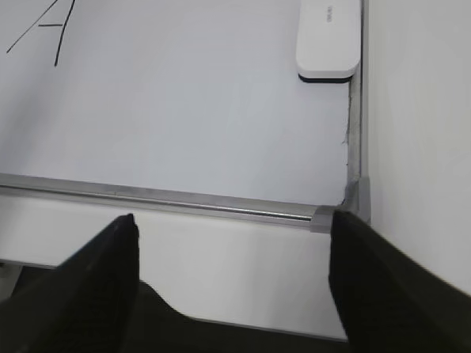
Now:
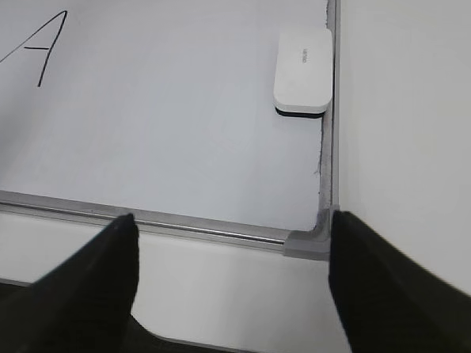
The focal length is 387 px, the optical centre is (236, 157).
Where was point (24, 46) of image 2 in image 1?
[38, 24]
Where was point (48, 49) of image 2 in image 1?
[62, 25]
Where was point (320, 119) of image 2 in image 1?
[348, 84]
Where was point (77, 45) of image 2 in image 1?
[90, 19]
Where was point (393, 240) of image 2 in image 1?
[430, 212]
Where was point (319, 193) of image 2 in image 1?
[347, 165]
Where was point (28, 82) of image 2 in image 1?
[44, 62]
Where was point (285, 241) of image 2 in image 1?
[312, 217]
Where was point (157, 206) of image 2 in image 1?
[179, 185]
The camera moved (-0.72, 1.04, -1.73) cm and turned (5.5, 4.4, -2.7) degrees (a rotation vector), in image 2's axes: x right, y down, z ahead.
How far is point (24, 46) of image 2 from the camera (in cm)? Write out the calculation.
Match in image 1: (38, 24)
Lens distortion: small
Without the rotation = (38, 24) rotated by (-5.5, -4.4, 2.7) degrees = (11, 50)
Parallax in x = 11 - 24 = -13 px
Pixels from centre = 11 - 236 = -225 px
Depth = (focal length * move right - pixels from centre * move ahead) / parallax = (387 * (-0.72) - (-225) * (-1.73)) / (-13) = (-278.64 - 389.25) / (-13) = -667.89 / (-13) = 51.4 cm
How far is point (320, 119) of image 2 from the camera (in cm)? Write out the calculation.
Match in image 1: (348, 84)
Lens distortion: small
Without the rotation = (348, 84) rotated by (-5.5, -4.4, 2.7) degrees = (318, 127)
Parallax in y = 127 - 119 = 8 px, too small to triangulate
Depth ~ 41.4 cm
